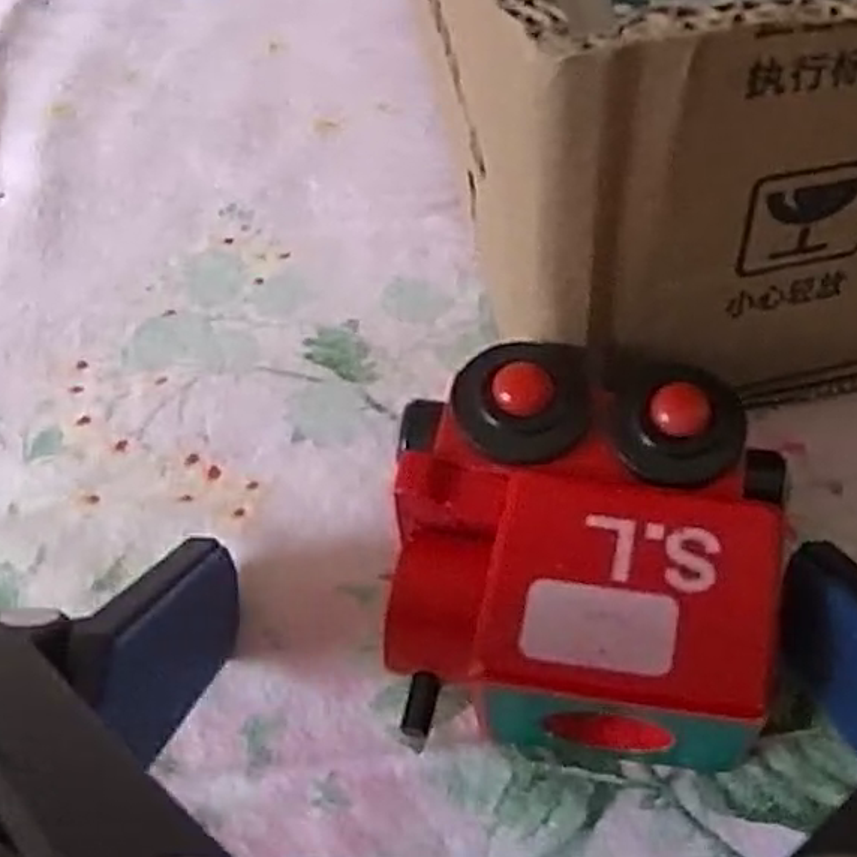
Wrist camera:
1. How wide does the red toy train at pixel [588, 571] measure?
approx. 2 inches
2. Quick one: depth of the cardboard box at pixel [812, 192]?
approx. 6 inches
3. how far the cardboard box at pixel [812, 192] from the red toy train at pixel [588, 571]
approx. 2 inches
